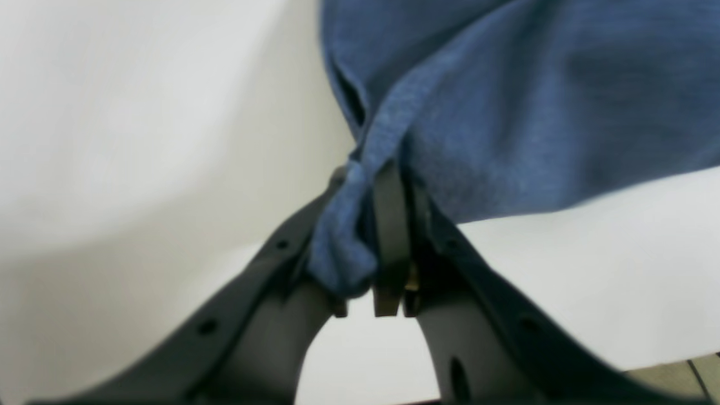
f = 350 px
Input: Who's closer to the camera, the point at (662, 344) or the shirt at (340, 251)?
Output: The shirt at (340, 251).
